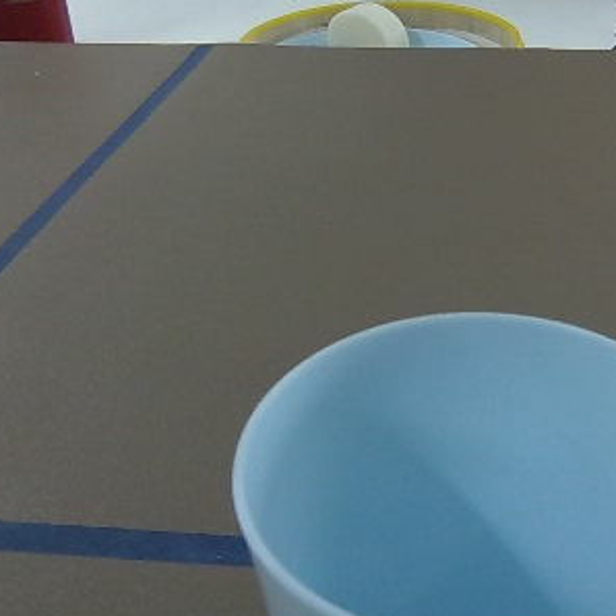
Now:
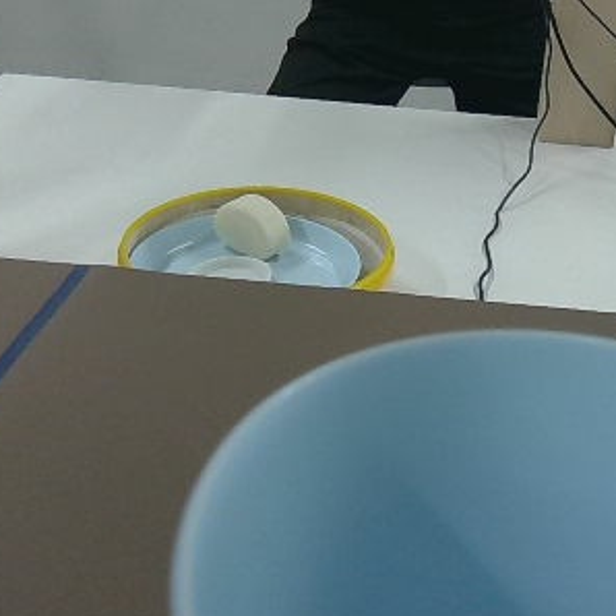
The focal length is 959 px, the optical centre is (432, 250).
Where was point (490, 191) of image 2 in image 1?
[607, 15]
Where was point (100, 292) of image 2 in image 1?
[227, 63]
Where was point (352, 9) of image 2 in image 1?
out of view
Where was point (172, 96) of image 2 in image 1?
out of view
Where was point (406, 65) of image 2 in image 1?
out of view
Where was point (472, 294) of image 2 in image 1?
hidden
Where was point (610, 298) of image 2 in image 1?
out of view
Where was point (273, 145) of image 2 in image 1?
out of view
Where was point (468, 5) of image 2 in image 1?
out of view
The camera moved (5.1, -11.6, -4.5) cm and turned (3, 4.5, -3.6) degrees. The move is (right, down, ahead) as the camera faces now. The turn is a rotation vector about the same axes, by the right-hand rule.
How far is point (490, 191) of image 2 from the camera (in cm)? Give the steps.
Same point in image 1: (607, 15)
Lens distortion: small
Corrected for the turn = (607, 15) rotated by (-3, -4.5, 3.6) degrees = (541, 79)
Parallax in y = 79 - 191 = -112 px
Pixels from centre = 79 - 250 = -171 px
Depth = (focal length × move down - pixels from centre × move ahead) / parallax = (959 × (-11.6) - (-171) × (-4.5)) / (-112) = (-11124.4 - 769.5) / (-112) = -11893.9 / (-112) = 106.2 cm
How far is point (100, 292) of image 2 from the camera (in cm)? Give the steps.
Same point in image 1: (227, 63)
Lens distortion: small
Corrected for the turn = (227, 63) rotated by (-3, -4.5, 3.6) degrees = (160, 97)
Parallax in y = 97 - 292 = -195 px
Pixels from centre = 97 - 250 = -153 px
Depth = (focal length × move down - pixels from centre × move ahead) / parallax = (959 × (-11.6) - (-153) × (-4.5)) / (-195) = (-11124.4 - 688.5) / (-195) = -11812.9 / (-195) = 60.6 cm
